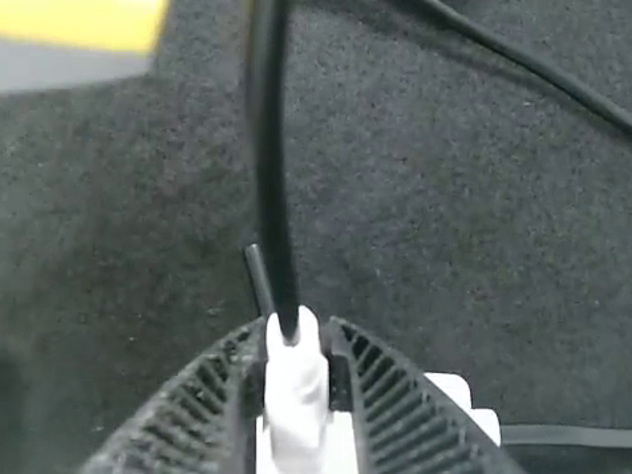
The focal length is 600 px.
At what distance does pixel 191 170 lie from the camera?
17.6cm

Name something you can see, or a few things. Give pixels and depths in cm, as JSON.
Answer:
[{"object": "white plug", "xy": [292, 404], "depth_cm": 11.6}, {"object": "outlet socket", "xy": [466, 413], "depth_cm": 9.6}]

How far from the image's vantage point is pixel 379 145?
7.13 inches

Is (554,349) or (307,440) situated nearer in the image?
(307,440)

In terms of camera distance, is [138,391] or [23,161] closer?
[138,391]

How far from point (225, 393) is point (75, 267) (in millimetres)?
81

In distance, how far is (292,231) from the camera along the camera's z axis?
0.17m

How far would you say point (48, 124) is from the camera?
0.18 meters

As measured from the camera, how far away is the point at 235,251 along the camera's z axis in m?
0.17

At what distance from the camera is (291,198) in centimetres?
17.4

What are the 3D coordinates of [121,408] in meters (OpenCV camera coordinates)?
(-0.049, 0.043, 0.153)

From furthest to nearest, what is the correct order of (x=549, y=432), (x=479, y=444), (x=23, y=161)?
(x=23, y=161)
(x=549, y=432)
(x=479, y=444)

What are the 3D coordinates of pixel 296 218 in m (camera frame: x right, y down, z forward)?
(-0.005, -0.005, 0.172)

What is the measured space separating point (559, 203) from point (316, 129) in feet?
0.25

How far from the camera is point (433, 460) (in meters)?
0.09

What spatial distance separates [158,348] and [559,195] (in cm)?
12.2

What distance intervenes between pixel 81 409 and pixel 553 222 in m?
0.14

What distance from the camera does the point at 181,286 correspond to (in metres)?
0.16
